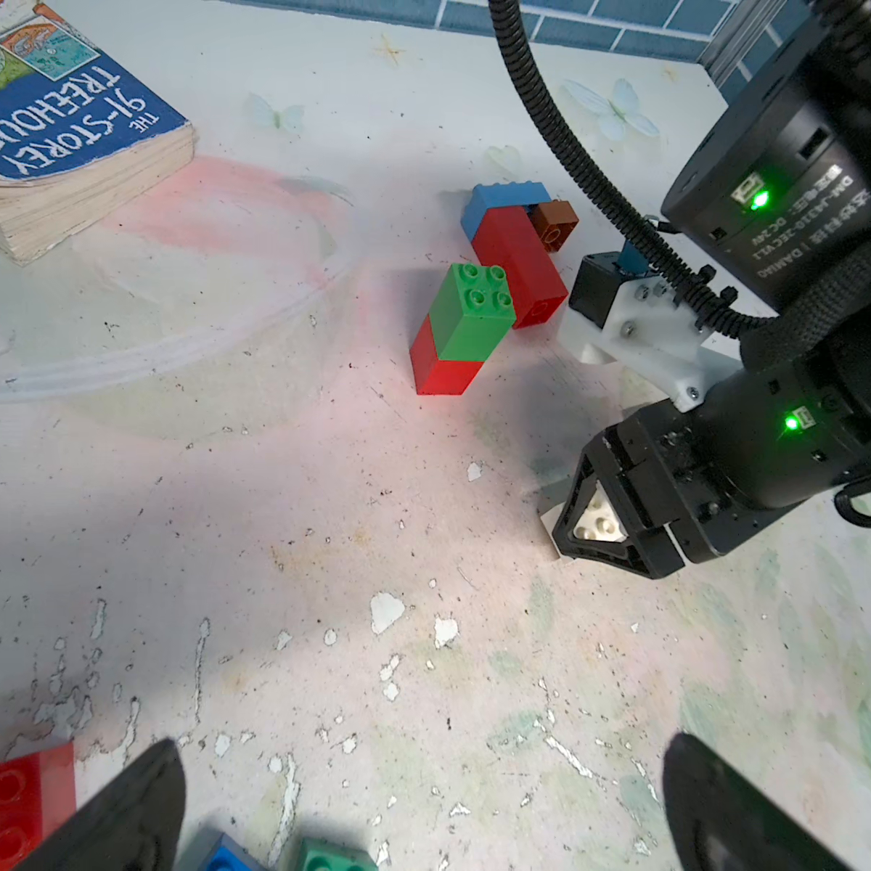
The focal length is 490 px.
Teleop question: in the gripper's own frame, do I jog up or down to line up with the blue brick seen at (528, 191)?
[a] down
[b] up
b
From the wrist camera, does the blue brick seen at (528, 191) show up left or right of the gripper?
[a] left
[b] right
b
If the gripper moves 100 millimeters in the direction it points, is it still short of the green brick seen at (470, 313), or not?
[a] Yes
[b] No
a
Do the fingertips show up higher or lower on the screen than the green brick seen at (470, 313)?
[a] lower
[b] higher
a
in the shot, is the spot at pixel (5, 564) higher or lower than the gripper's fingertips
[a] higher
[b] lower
a
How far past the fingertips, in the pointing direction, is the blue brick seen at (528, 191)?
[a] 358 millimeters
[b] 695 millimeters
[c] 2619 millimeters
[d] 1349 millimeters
a
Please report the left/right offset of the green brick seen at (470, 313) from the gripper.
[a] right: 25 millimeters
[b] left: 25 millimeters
a
